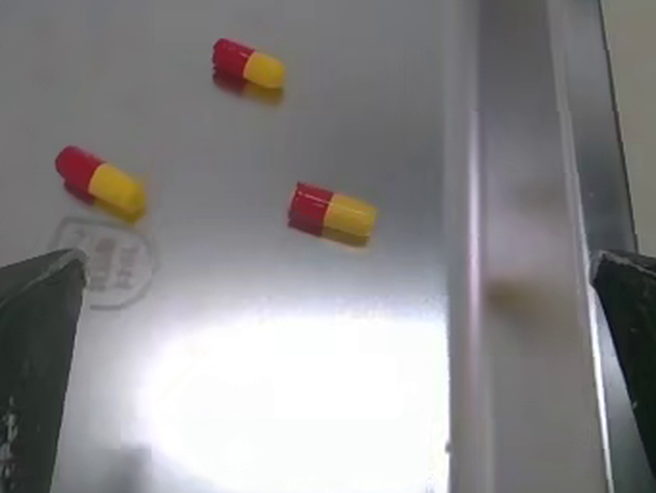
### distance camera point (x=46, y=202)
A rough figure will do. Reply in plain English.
Point (x=46, y=202) appears at a camera distance of 17 cm.

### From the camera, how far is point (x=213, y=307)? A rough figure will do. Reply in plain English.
In this image, the depth of point (x=213, y=307) is roughly 15 cm.

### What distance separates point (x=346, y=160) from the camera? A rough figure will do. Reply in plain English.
The image puts point (x=346, y=160) at a depth of 18 cm.

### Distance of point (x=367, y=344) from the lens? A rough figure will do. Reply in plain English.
The camera is separated from point (x=367, y=344) by 15 cm.

